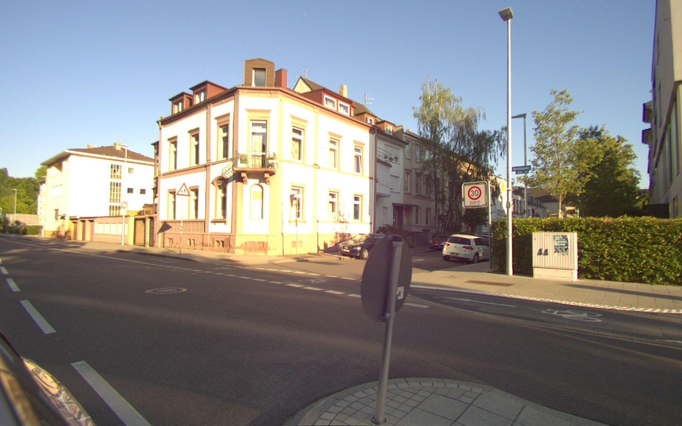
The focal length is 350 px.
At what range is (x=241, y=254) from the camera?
20.1 meters

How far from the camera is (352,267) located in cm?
1488

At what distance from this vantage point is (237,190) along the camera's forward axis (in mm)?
20341

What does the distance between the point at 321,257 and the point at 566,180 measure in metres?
13.1

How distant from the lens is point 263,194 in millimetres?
20566

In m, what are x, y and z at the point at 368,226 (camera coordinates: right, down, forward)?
(2.56, 1.10, 27.51)

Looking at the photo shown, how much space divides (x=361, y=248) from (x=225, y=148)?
1052cm

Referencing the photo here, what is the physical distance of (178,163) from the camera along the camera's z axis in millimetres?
25296

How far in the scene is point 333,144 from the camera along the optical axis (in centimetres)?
2544

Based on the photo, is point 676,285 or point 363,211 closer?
point 676,285

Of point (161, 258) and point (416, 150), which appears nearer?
point (161, 258)

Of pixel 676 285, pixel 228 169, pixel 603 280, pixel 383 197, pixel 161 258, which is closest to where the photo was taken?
pixel 676 285

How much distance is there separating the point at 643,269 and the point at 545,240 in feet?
7.96

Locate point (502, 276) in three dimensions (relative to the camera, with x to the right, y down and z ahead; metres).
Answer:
(5.60, 2.09, 11.87)

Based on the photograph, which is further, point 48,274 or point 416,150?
point 416,150

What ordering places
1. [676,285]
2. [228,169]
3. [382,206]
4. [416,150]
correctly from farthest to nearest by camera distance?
[416,150], [382,206], [228,169], [676,285]

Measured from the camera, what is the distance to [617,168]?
19.2m

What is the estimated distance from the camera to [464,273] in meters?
13.1

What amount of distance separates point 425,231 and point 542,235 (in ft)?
89.7

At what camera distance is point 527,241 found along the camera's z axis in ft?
38.4

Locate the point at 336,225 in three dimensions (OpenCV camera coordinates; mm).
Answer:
(85, 951, 24656)

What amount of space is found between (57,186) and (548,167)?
57.3 m

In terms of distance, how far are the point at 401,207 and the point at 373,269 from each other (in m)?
23.6
